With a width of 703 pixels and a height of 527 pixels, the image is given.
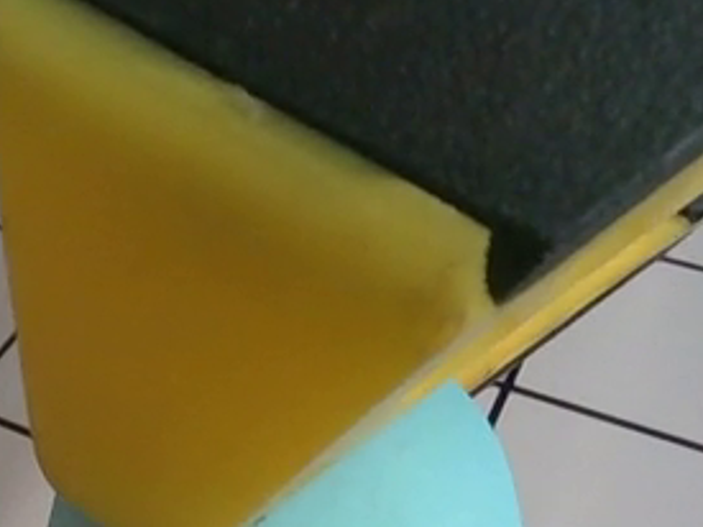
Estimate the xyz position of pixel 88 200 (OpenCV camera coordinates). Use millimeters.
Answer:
(-15, -4, 59)

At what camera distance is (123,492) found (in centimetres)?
7.2

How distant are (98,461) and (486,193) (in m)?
0.037

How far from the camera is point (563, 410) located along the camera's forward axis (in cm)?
40.1

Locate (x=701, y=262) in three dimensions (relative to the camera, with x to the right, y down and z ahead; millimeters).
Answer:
(153, 1, 466)

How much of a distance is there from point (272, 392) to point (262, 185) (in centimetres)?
1.3

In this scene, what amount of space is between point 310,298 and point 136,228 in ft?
0.037

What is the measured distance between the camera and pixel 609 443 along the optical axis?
38.9cm

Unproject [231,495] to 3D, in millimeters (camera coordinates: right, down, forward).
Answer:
(-8, 15, 66)

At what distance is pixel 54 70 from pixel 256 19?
0.48 inches

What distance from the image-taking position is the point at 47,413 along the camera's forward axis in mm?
71

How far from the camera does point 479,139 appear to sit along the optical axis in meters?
0.050

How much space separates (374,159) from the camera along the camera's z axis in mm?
51

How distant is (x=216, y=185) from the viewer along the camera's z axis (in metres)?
0.054

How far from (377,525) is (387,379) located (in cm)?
2.6

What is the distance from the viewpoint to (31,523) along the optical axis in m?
0.356

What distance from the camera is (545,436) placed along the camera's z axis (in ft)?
1.284
